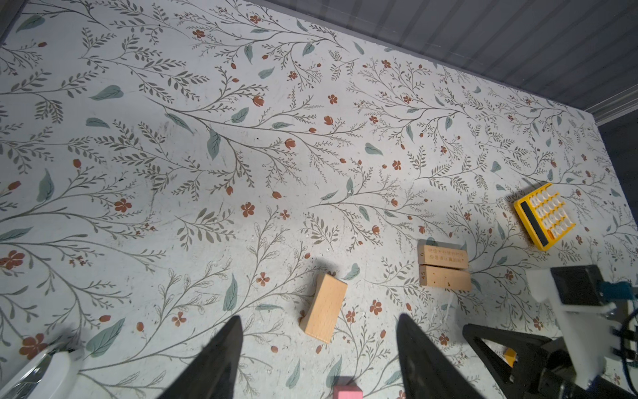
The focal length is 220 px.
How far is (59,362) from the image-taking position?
0.179 m

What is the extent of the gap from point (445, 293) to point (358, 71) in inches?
14.15

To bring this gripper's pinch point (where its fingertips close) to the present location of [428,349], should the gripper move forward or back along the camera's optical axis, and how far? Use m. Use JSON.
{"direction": "back", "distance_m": 0.021}

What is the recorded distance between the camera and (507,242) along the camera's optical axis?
0.377 meters

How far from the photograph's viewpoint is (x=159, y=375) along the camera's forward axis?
0.690ft

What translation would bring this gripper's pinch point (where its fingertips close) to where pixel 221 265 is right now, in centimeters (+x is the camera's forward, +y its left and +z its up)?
(15.7, 10.9, -1.8)

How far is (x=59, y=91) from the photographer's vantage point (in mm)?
255

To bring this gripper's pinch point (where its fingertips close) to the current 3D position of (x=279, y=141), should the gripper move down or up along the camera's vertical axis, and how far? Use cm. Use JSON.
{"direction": "up", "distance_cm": 12.7}

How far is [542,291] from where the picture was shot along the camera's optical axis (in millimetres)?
217

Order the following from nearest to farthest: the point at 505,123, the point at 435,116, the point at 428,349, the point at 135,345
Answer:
the point at 428,349, the point at 135,345, the point at 435,116, the point at 505,123

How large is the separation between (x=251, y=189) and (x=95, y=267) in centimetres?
16.6

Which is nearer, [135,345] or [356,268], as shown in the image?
[135,345]

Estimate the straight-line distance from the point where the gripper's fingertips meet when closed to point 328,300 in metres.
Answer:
0.159

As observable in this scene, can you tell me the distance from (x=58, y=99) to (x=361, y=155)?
37.3 cm

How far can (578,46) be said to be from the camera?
1.495 ft

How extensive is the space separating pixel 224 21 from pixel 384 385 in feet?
1.700

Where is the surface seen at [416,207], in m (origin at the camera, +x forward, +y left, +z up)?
(0.346, -0.150, -0.011)

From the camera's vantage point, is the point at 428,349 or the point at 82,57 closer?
the point at 428,349

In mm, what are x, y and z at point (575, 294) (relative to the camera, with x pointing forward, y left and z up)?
(199, -228, -79)

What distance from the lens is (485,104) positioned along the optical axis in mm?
469

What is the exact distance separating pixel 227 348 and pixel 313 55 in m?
0.405

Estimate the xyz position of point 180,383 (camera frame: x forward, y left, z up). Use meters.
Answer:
(0.062, 0.038, -0.047)

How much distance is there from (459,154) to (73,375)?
1.813ft

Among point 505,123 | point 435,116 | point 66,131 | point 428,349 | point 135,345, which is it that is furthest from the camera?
point 505,123

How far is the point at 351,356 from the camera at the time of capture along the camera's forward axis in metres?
0.261

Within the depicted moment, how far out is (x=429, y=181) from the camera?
36.8 centimetres
